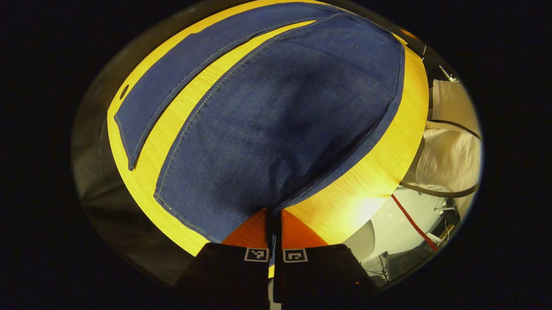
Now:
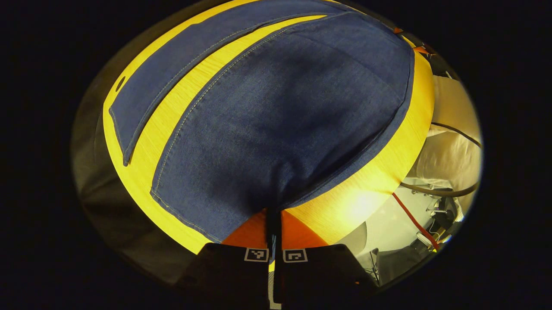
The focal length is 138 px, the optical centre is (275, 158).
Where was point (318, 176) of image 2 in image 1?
[315, 173]
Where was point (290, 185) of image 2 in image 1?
[288, 183]
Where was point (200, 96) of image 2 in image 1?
[202, 102]
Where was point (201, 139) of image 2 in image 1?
[203, 142]
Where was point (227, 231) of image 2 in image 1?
[228, 233]
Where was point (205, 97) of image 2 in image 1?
[206, 103]
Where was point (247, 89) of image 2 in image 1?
[244, 95]
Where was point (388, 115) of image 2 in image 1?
[380, 110]
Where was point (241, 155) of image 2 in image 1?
[240, 155]
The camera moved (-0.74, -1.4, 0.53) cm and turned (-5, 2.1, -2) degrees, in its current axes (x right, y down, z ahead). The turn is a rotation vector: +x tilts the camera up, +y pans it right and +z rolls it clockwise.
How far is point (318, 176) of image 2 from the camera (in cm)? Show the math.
In image 1: (315, 173)
Lens distortion: small
Without the rotation = (315, 173) rotated by (5, -2.1, 2) degrees = (309, 162)
Shift in y = 162 - 176 = -14 px
Pixels from centre = 162 - 158 = 4 px
Depth = (focal length * move down - pixels from centre * move ahead) / shift = (138 * (-1.4) - 4 * 0.53) / (-14) = (-193.2 - 2.12) / (-14) = -195.32 / (-14) = 14.0 cm
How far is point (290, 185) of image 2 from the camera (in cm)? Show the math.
In image 1: (288, 183)
Lens distortion: small
Without the rotation = (288, 183) rotated by (5, -2.1, 2) degrees = (282, 171)
Shift in y = 171 - 185 = -14 px
Pixels from centre = 171 - 158 = 13 px
Depth = (focal length * move down - pixels from centre * move ahead) / shift = (138 * (-1.4) - 13 * 0.53) / (-14) = (-193.2 - 6.89) / (-14) = -200.09 / (-14) = 14.3 cm
